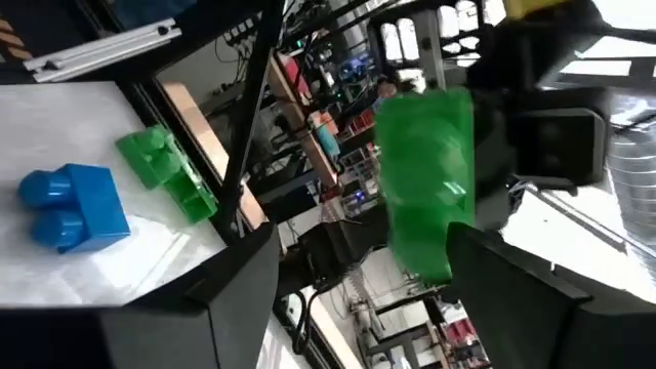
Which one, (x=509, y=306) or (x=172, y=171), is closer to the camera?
(x=509, y=306)

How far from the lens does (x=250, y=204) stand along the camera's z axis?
2.032 ft

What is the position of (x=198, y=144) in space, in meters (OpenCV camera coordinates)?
(-0.190, -0.059, 0.484)

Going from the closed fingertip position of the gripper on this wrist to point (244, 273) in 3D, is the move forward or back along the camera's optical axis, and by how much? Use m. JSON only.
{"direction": "back", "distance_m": 0.035}

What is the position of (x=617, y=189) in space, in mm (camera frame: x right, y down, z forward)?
(1944, 31, 2199)

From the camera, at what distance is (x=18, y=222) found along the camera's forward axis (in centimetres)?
23.5

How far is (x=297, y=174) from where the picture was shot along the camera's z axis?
2129 millimetres

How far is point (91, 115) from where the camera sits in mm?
349

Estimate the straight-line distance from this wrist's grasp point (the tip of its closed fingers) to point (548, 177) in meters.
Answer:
0.149

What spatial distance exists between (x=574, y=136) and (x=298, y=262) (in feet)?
1.302

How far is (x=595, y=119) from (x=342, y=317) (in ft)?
11.487

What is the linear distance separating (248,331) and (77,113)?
1.191ft

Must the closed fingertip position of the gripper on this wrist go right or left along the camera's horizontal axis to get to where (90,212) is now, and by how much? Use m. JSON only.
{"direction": "left", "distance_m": 0.194}

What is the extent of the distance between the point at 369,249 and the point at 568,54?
349mm

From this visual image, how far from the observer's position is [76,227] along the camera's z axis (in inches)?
9.56

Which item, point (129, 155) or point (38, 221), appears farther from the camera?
point (129, 155)

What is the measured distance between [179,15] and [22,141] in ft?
0.692

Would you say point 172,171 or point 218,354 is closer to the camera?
point 218,354

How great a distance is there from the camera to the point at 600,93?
17.8 centimetres

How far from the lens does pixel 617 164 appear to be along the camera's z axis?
82.89 inches

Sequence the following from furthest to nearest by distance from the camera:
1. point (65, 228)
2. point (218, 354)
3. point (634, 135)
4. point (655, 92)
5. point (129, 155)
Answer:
point (634, 135)
point (655, 92)
point (129, 155)
point (65, 228)
point (218, 354)

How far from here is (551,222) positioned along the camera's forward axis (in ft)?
9.577

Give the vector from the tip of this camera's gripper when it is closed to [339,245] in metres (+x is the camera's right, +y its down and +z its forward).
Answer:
(0.007, 0.070, 0.376)

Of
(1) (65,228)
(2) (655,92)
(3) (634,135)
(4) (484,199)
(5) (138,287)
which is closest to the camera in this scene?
(4) (484,199)

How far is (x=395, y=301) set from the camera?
4.165 metres

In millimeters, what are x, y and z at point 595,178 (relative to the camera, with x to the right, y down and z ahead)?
(149, -3, 182)

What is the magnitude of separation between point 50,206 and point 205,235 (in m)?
0.214
